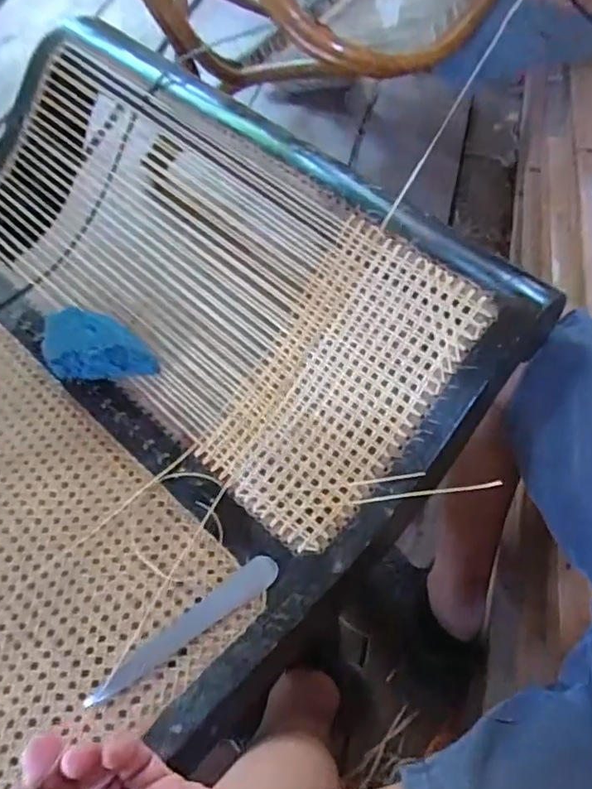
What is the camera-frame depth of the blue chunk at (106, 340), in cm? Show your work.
Edge pixels: (41, 357), (154, 355)
True span across the line of sight ≈ 12.5 cm
Span in the image = √((154 - 41)² + (357 - 355)²) = 113 px
Focal length ≈ 570 px
Depth = focal length · true span / span in the image = 570 · 12.5 / 113 = 63.1 cm
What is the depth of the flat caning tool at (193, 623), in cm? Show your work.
Edge pixels: (83, 703), (277, 563)
True span across the line of sight ≈ 21.4 cm
Span in the image = √((277 - 83)² + (703 - 563)²) = 239 px
Depth = focal length · true span / span in the image = 570 · 21.4 / 239 = 51.0 cm
